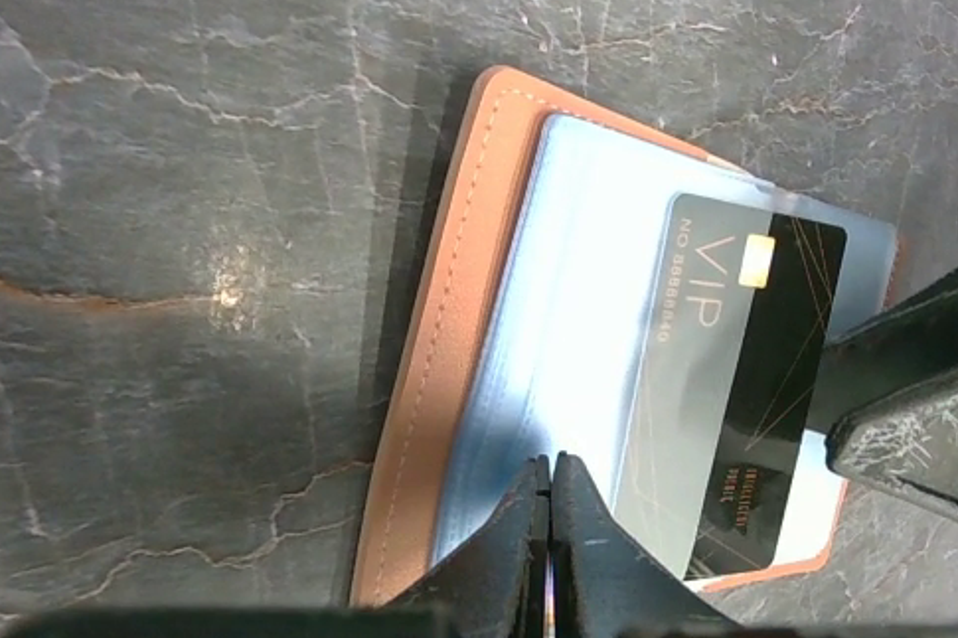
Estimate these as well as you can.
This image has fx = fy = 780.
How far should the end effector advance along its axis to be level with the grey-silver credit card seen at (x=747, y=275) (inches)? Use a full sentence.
To be level with the grey-silver credit card, the gripper must still advance 1.6 inches.
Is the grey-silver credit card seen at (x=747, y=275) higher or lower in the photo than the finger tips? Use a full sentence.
In the photo, the grey-silver credit card seen at (x=747, y=275) appears higher than the finger tips.
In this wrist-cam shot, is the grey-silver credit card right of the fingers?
yes
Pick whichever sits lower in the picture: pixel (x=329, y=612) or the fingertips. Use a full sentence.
In the picture, pixel (x=329, y=612) appears lower than the fingertips.
